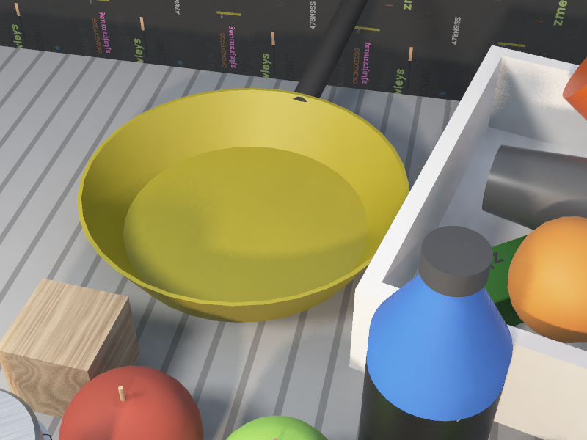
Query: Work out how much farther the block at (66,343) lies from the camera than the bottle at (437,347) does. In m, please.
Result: The block at (66,343) is 0.121 m farther back.
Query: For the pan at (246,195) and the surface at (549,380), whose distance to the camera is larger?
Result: Looks like the pan at (246,195).
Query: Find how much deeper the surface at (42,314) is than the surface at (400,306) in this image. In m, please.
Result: About 0.124 m further away.
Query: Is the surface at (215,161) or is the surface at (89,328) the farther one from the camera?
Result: The surface at (215,161) is deeper.
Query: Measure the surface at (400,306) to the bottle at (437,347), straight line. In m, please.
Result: About 0.026 m.
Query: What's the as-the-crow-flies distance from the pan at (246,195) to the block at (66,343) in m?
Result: Looks like 0.220 m.
